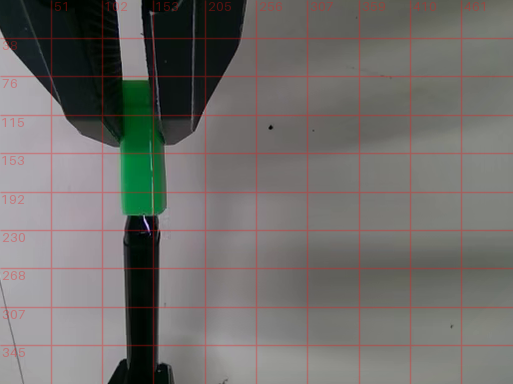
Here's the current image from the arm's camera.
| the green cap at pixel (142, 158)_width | 1 cm |
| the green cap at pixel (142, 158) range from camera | 10 cm |
